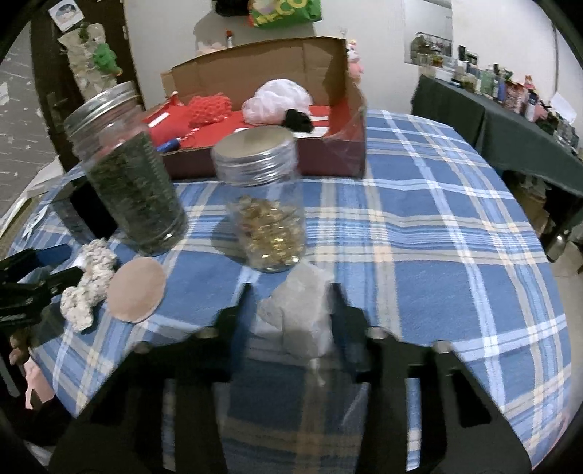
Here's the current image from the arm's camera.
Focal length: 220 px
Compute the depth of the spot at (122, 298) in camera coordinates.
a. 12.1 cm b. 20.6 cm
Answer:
a
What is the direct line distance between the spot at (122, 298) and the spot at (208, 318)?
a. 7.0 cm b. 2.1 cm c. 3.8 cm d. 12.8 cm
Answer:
a
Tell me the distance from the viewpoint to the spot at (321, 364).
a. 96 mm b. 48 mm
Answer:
a
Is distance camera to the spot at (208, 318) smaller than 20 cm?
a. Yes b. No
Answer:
a
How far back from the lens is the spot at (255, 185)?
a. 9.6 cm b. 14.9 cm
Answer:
a
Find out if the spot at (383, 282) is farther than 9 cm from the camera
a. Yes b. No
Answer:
a
